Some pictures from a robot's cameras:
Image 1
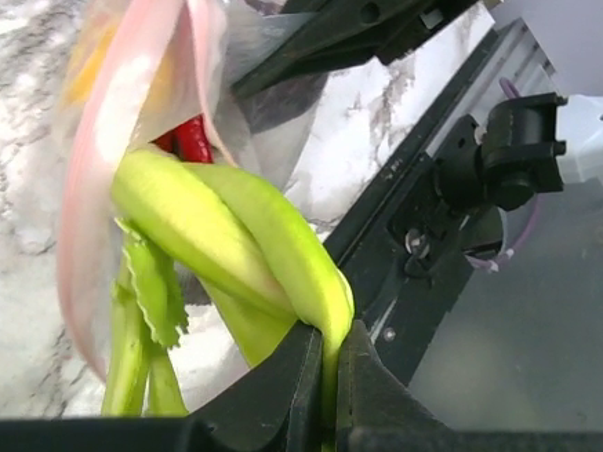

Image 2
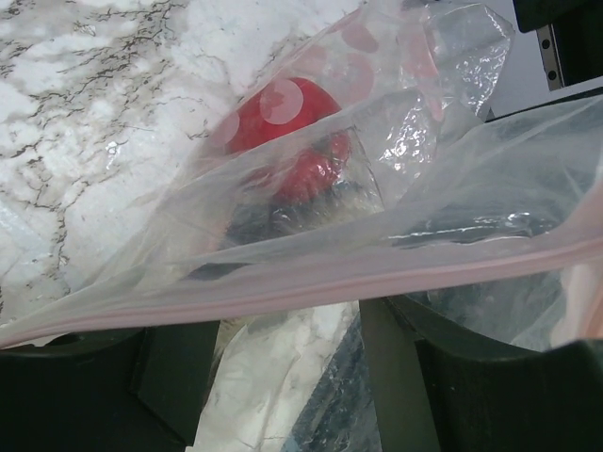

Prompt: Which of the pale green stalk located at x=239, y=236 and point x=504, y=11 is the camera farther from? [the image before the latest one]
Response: point x=504, y=11

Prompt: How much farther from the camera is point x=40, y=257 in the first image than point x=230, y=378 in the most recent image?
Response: 0.131 m

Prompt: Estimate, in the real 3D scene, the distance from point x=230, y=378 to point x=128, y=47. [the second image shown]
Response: about 0.213 m

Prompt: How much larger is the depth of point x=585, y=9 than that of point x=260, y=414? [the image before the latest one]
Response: about 0.595 m

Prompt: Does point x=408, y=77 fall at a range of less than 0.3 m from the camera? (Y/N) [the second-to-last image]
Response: N

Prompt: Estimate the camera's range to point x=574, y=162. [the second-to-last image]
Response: about 0.431 m

